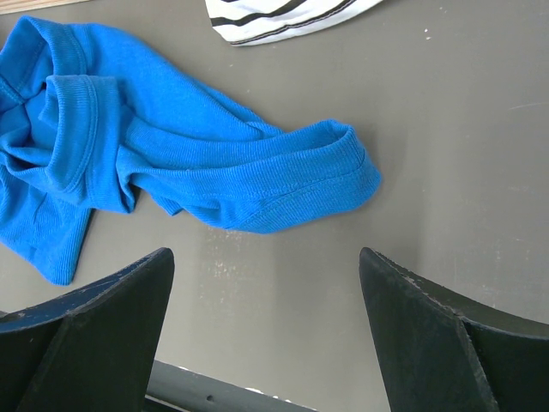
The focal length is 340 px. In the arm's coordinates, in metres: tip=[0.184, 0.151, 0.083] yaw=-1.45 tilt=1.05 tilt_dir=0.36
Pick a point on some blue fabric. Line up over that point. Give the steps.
Blue fabric: at (101, 118)
Spot straight below the gripper: (311, 253)
Offset right in the image: about -0.139 m
Offset up in the image: about 0.093 m
Image right, in the arm's axes = (cos(yaw), sin(yaw)) = (cos(-1.45), sin(-1.45)) = (0.121, -0.993)
Image up, in the arm's axes = (-sin(yaw), cos(yaw)) = (0.993, 0.121)
Move = offset right * image right + offset up * image up = -0.139 * (0.121, -0.993) + 0.093 * (0.993, 0.121) = (0.076, 0.149) m
New position = tip + move = (0.184, 0.151) + (0.076, 0.149) = (0.260, 0.300) m
Length of the move = sqrt(0.076^2 + 0.149^2) = 0.167 m
Lined up before the move (within 0.02 m)? 0.167 >= 0.02, so no
